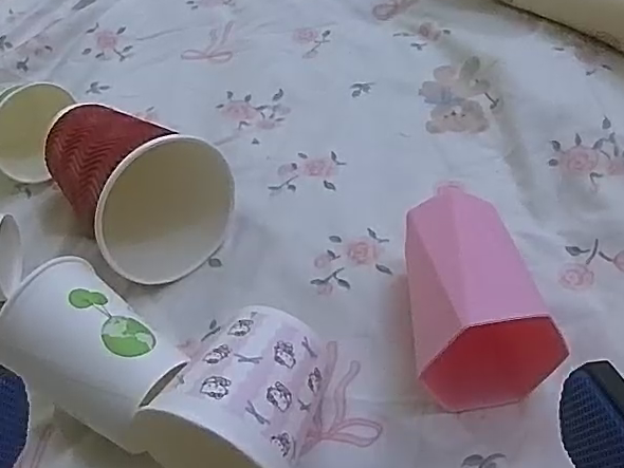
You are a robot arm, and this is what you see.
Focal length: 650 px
Given the location of the pink-patterned cup located at (x=231, y=407), what camera-frame translation (left/right, up/down, forward/back) would bring the red ribbed cup located at (x=135, y=185) to it? [mm] Roughly is fine.
58 millimeters to the right; 83 millimeters down; 99 millimeters back
Relative to the pink-patterned cup located at (x=231, y=407), is the pink plastic cup located at (x=479, y=306) up or down in the image?
up
Tell me whether the green-print cup located at (x=19, y=122) has to head closer to the camera or farther from the camera to reach the pink plastic cup located at (x=479, y=306).
closer
To bring the green-print cup located at (x=19, y=122) to the pink plastic cup located at (x=479, y=306), should the robot move it toward the left or the right side of the image?
right
Imagine someone sliding the green logo over to the pink plastic cup located at (x=479, y=306). Right or left, in the image?
right
